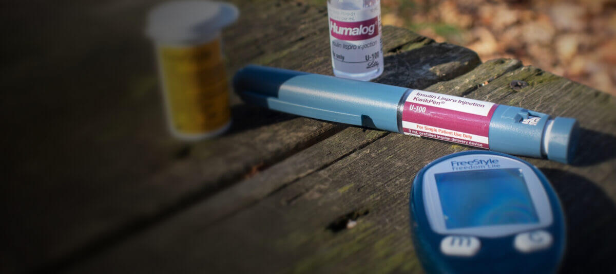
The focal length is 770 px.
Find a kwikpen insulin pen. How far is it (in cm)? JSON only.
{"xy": [410, 112], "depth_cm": 31.3}
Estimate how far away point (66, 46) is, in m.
0.328
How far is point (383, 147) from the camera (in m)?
0.313
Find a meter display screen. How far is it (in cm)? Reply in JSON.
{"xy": [484, 198], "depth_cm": 27.0}
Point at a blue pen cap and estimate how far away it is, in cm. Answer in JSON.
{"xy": [321, 97], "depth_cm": 32.6}
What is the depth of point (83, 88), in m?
0.310
